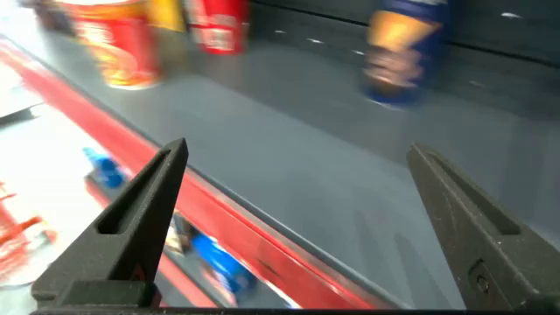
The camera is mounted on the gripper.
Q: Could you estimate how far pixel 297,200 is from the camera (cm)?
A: 24.6
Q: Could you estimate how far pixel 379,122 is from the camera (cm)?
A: 32.6
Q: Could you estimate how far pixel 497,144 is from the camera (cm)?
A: 29.9
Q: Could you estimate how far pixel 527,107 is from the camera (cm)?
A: 34.6
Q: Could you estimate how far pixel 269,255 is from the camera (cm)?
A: 23.7
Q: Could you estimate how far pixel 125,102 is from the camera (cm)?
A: 35.5
